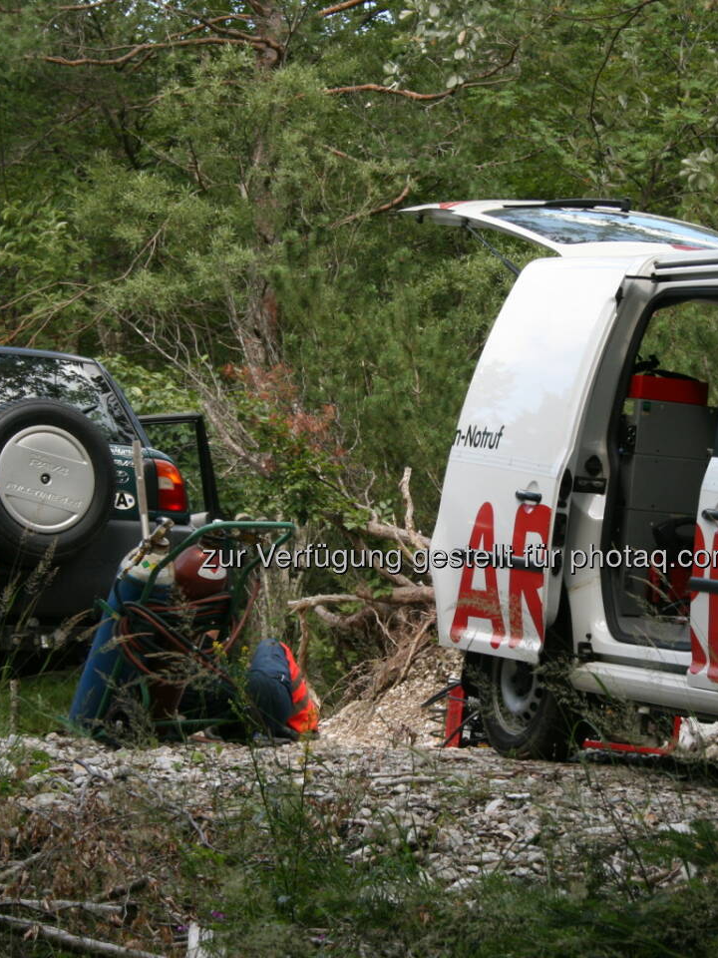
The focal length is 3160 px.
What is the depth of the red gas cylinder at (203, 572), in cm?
1343.7
